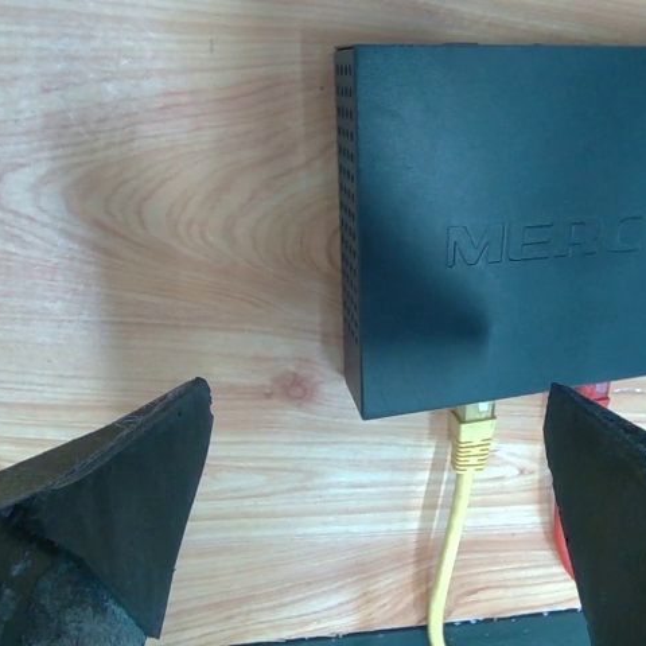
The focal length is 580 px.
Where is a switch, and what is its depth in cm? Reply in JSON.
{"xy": [607, 216], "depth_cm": 16.4}
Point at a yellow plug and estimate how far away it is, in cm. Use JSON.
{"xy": [474, 434], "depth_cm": 19.3}
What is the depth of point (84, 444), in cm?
10.0
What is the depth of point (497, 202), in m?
0.153
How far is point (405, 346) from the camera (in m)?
0.162
